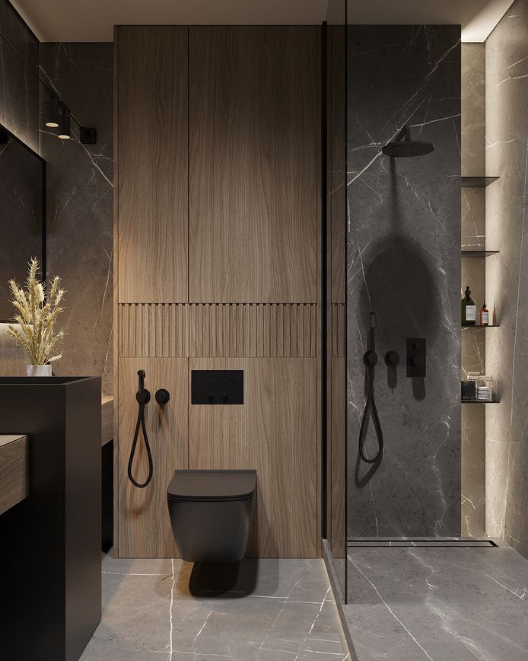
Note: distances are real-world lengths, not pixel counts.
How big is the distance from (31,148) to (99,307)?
2.76ft

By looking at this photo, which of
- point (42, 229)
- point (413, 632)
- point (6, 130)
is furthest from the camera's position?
point (42, 229)

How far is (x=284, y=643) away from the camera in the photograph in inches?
72.9

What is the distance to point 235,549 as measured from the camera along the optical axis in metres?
2.05

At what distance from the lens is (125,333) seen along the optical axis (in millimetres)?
2594

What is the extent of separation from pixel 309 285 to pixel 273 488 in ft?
3.13

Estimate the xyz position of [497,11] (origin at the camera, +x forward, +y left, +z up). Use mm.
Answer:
(2580, -1069, 1460)

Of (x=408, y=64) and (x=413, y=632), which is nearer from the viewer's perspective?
(x=413, y=632)

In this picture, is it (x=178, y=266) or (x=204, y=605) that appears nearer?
(x=204, y=605)

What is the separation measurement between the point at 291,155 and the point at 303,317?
75 centimetres

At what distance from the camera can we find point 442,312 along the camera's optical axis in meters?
2.74

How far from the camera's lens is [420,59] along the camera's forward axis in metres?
2.75

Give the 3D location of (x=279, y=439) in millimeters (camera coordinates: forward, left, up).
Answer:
(2579, -72, -503)

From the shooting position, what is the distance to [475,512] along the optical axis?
9.04 feet

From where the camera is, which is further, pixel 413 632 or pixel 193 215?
pixel 193 215

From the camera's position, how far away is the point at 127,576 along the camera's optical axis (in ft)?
7.84

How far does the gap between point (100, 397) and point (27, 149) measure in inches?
53.6

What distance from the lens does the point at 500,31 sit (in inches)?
103

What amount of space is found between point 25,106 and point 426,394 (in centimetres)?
241

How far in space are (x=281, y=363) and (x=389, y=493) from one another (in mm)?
851

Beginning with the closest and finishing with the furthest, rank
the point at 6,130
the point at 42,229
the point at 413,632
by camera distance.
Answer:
the point at 413,632 → the point at 6,130 → the point at 42,229

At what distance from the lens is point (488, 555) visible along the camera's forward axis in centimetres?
251

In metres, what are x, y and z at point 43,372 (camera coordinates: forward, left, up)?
(2.33, 0.92, -0.17)
